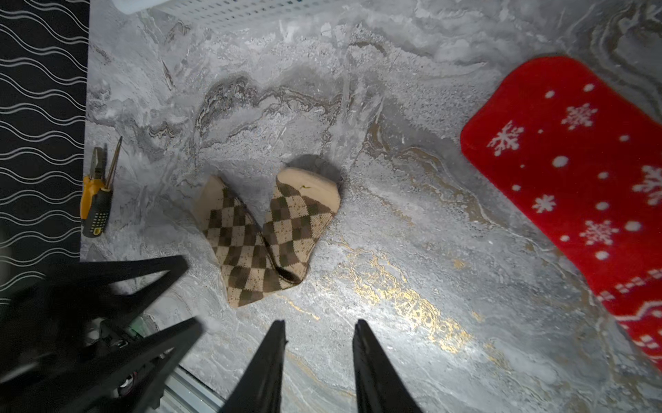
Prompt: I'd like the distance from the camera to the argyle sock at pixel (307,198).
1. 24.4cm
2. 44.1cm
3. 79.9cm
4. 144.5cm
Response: 1. 24.4cm

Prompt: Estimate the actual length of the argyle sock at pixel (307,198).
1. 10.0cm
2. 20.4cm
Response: 1. 10.0cm

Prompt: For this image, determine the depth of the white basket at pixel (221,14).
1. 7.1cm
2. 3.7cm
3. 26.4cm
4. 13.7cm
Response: 3. 26.4cm

